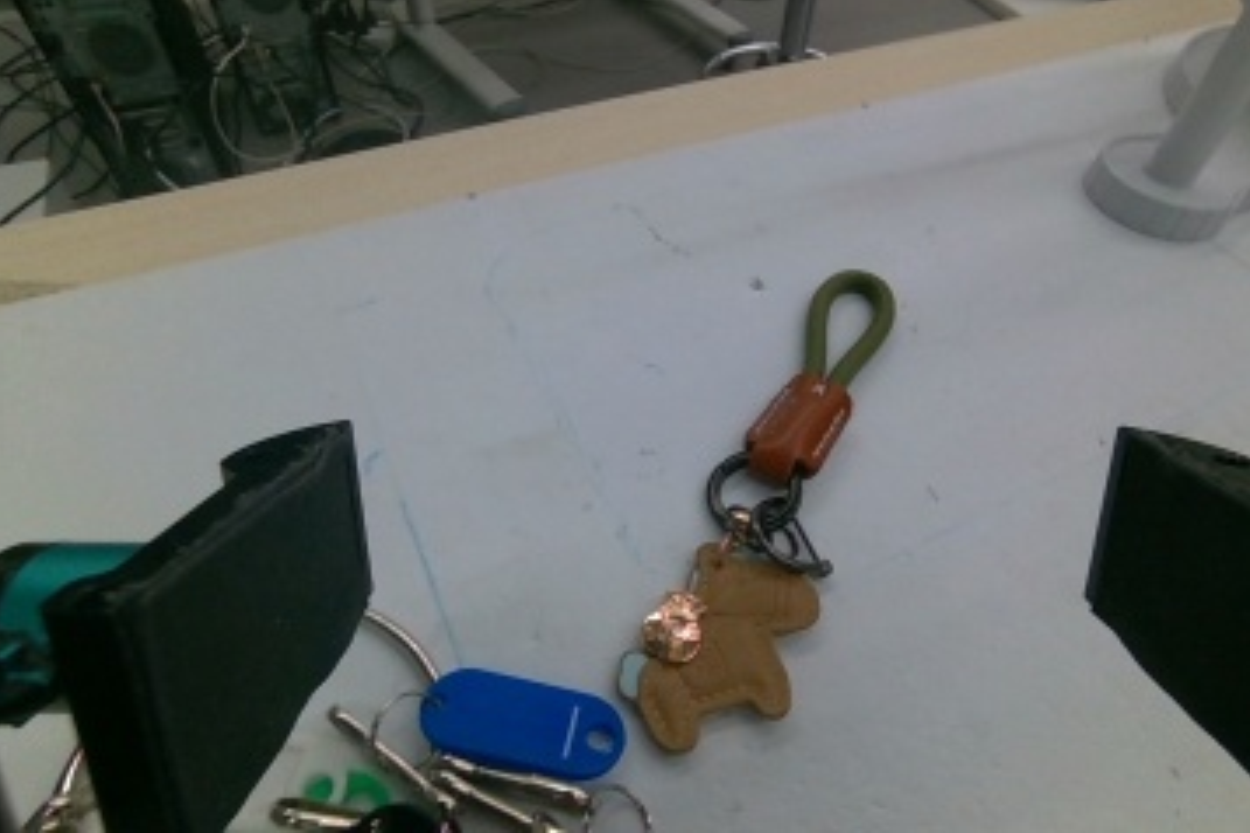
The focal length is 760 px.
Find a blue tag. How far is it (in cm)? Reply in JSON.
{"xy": [512, 722], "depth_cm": 17.3}
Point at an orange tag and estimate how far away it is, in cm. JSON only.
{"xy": [793, 435], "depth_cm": 22.3}
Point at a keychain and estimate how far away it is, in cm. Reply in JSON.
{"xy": [705, 666], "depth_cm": 18.7}
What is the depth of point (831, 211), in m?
0.316
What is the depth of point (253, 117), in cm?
140.3
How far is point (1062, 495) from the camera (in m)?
0.231
